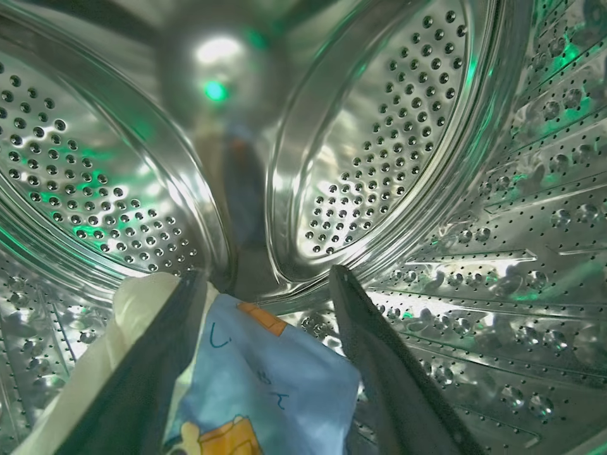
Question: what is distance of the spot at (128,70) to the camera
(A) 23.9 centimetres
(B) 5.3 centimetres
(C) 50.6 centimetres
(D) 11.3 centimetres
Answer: (A) 23.9 centimetres

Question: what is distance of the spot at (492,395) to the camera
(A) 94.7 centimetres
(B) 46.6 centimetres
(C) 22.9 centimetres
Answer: (C) 22.9 centimetres

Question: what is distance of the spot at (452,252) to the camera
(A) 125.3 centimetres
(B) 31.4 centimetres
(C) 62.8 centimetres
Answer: (B) 31.4 centimetres

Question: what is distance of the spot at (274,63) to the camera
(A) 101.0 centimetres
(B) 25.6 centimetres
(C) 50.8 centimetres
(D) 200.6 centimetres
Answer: (B) 25.6 centimetres

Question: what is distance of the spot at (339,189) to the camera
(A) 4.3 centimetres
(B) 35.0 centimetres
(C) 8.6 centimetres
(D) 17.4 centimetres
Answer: (B) 35.0 centimetres

